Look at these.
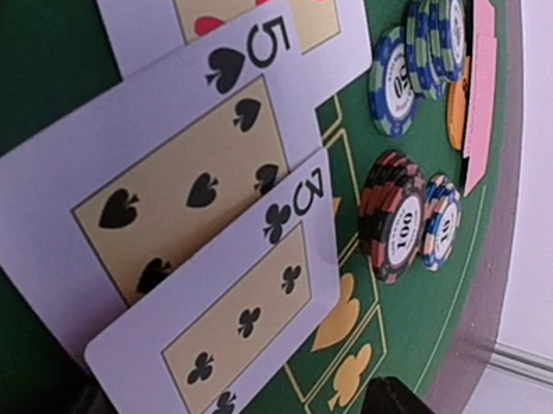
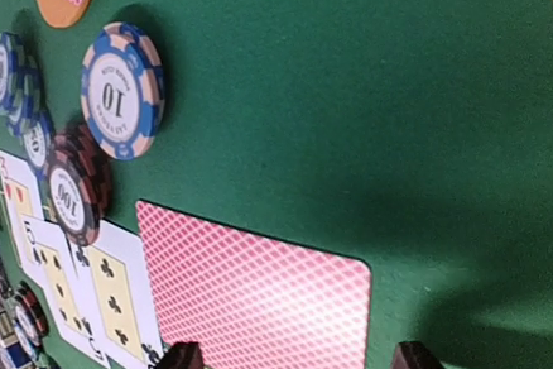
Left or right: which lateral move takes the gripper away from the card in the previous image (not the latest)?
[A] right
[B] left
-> A
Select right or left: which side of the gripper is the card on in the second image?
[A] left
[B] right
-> A
